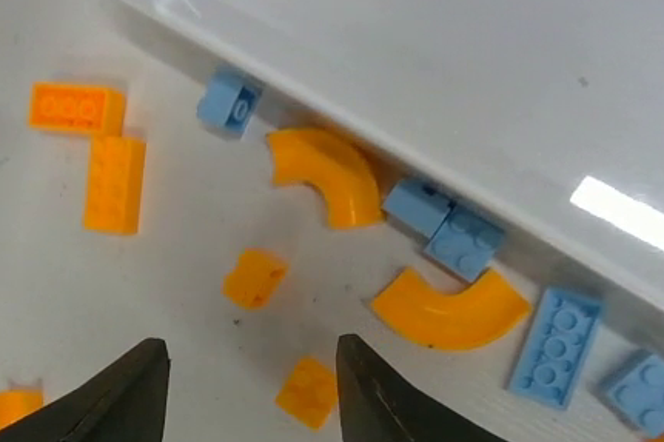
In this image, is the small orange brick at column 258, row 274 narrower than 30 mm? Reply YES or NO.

YES

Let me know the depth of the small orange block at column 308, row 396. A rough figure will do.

183 mm

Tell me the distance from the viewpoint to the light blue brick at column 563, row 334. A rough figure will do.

164 mm

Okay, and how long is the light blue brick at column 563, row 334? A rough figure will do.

31 mm

